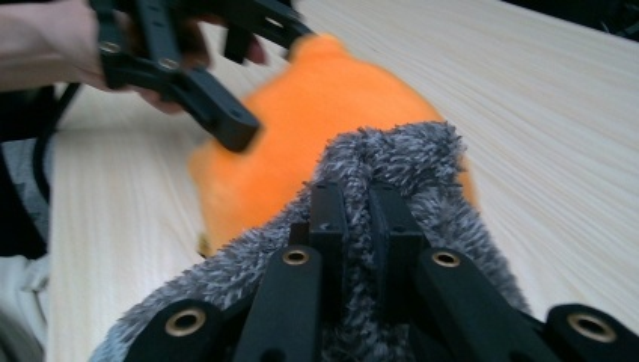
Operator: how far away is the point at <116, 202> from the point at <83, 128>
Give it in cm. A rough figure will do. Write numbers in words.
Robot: Twelve centimetres.
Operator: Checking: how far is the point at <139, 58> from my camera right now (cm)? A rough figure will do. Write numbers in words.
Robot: Fourteen centimetres.
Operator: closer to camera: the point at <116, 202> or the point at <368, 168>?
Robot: The point at <368, 168>.
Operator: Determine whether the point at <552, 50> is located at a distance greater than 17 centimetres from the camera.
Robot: Yes.
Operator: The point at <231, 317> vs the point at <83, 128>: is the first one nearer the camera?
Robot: Yes.
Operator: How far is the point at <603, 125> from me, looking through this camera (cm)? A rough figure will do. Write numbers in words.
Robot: Twenty-seven centimetres.
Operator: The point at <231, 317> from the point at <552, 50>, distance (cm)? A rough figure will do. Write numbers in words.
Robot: Forty-six centimetres.
